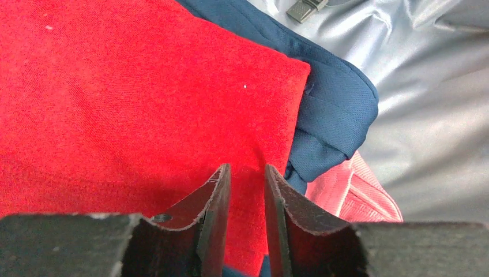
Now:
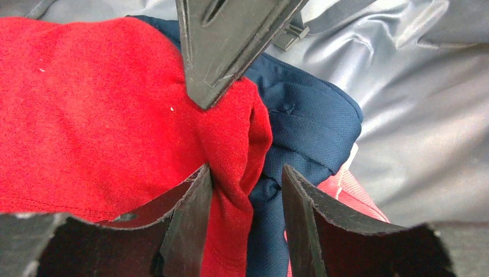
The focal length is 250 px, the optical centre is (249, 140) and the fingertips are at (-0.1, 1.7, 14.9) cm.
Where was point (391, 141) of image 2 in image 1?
[401, 125]
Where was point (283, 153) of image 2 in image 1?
[299, 135]
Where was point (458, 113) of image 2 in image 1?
[470, 101]
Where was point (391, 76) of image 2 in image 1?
[405, 57]
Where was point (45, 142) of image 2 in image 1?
[55, 111]
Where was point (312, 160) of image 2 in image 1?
[328, 144]
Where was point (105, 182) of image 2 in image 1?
[123, 155]
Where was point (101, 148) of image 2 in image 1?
[116, 120]
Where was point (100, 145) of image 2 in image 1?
[116, 118]
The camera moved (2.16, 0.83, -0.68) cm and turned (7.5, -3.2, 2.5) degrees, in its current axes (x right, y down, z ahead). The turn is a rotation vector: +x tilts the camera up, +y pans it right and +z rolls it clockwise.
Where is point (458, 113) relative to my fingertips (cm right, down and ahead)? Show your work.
In image 1: (470, 101)
Lens distortion: small
Corrected for the turn = (470, 101) rotated by (-7.5, 3.2, -2.5) degrees = (491, 123)
Disparity in x = 491 - 458 = 33 px
Pixels from centre = 491 - 249 = 242 px
Depth = (focal length × move right - pixels from centre × move ahead) / disparity = (250 × 2.16 - 242 × (-0.68)) / 33 = (540 - (-164.56)) / 33 = 704.56 / 33 = 21.4 cm
Right of the camera ≈ 18.2 cm
Down from the camera ≈ -2.4 cm
From the fingertips = (right, down, depth) - fingertips = (18.2, -2.4, 21.4) - (-0.1, 1.7, 14.9) = (18.3, -4.1, 6.5) cm
Between the fingers? no
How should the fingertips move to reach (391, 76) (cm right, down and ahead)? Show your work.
In image 1: (405, 57)
Lens distortion: small
Corrected for the turn = (405, 57) rotated by (-7.5, 3.2, -2.5) degrees = (416, 83)
Disparity in x = 416 - 391 = 25 px
Pixels from centre = 416 - 249 = 167 px
Depth = (focal length × move right - pixels from centre × move ahead) / disparity = (250 × 2.16 - 167 × (-0.68)) / 25 = (540 - (-113.56)) / 25 = 653.56 / 25 = 26.1 cm
Right of the camera ≈ 15.0 cm
Down from the camera ≈ -6.8 cm
From the fingertips = (right, down, depth) - fingertips = (15.0, -6.8, 26.1) - (-0.1, 1.7, 14.9) = (15.1, -8.5, 11.2) cm
Between the fingers? no
